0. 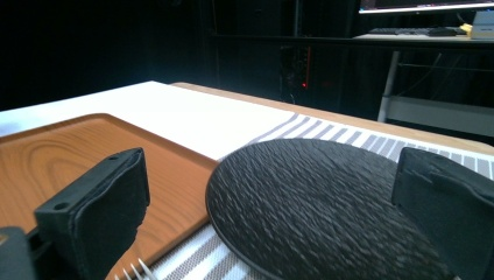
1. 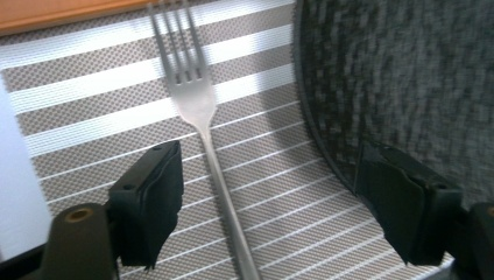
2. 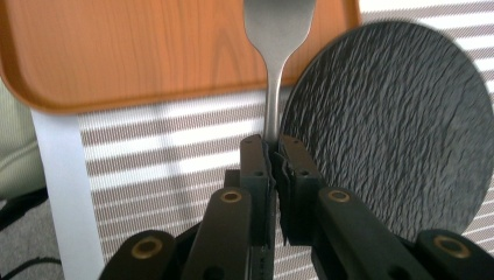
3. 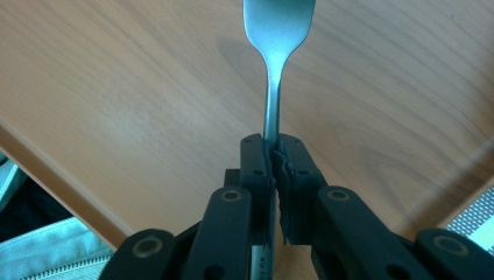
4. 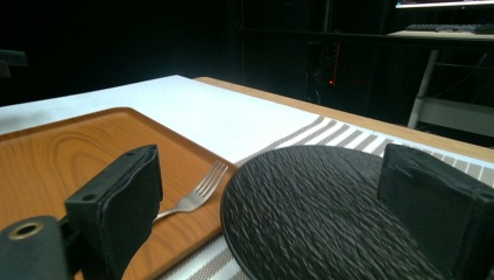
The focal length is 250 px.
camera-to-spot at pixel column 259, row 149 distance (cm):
35.6
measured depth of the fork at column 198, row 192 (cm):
26.2
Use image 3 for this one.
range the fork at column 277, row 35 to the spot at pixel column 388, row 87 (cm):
8.0
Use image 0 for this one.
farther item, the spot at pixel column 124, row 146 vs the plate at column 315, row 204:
spot at pixel column 124, row 146
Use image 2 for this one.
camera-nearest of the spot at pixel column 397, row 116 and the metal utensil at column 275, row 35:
metal utensil at column 275, row 35
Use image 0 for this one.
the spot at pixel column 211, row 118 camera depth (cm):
48.0
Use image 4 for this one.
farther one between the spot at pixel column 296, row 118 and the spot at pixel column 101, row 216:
spot at pixel column 296, row 118
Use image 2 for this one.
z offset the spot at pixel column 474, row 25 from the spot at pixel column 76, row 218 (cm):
6.5
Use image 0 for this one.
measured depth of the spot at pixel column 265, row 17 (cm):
163.7
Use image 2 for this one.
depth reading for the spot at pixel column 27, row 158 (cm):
25.2
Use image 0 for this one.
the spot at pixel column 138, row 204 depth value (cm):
8.1
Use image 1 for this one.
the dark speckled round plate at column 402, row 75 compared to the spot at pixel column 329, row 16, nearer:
spot at pixel column 329, row 16
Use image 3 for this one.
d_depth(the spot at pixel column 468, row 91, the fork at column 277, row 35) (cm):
3.9
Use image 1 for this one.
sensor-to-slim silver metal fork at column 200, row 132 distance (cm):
14.5
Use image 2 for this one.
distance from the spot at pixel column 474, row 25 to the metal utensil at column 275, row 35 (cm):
27.9
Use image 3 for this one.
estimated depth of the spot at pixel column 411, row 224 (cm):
13.9
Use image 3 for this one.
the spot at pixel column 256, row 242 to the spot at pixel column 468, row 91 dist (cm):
13.1
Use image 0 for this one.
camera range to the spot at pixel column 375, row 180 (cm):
26.2
